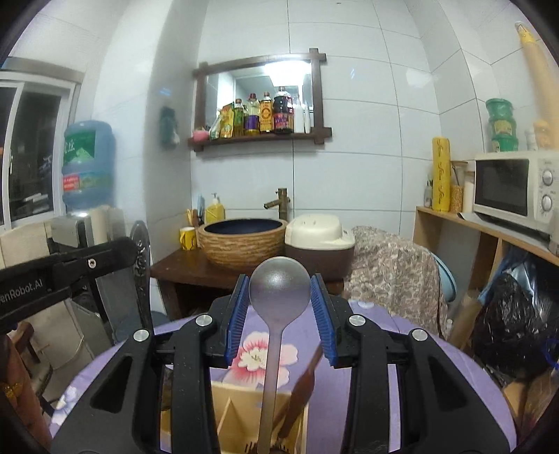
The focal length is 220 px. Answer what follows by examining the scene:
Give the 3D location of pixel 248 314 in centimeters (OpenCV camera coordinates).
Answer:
(-7.5, 21.0, 47.3)

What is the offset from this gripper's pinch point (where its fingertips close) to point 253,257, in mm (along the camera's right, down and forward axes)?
(-95, 79, 625)

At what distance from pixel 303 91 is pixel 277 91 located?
0.461 ft

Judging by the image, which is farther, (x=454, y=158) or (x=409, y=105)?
(x=409, y=105)

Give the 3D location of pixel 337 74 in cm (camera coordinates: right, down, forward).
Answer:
(31.4, -83.0, 93.6)

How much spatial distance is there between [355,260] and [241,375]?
0.594 meters

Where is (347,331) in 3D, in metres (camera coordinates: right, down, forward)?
(0.026, 0.041, 0.073)

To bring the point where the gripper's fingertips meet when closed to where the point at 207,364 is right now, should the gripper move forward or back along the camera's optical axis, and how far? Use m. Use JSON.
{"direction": "back", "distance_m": 0.068}

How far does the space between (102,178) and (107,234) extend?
0.268 meters

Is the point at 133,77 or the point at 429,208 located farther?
the point at 429,208

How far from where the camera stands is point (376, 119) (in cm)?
96.4

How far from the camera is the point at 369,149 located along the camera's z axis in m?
1.005

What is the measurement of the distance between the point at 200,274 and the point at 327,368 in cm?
58.5

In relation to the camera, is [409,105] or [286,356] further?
[409,105]

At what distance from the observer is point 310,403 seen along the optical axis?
0.794ft

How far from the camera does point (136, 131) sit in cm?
71.7

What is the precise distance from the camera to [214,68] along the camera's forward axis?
0.964m

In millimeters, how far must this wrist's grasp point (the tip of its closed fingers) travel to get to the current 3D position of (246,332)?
363

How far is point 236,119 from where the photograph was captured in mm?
977

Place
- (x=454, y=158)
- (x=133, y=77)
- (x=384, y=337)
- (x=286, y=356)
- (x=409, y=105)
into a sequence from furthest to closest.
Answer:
(x=409, y=105)
(x=454, y=158)
(x=133, y=77)
(x=286, y=356)
(x=384, y=337)

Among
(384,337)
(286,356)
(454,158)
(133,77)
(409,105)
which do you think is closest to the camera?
(384,337)

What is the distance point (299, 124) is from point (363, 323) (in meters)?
1.022

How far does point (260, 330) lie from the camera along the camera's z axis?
0.430 meters

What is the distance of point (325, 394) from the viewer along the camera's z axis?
25.7 centimetres

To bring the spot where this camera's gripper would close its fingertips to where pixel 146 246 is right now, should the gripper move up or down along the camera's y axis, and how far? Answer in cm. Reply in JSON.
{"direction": "up", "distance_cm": 2.2}

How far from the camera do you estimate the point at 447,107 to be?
31.11 inches

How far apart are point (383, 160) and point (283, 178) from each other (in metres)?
0.545
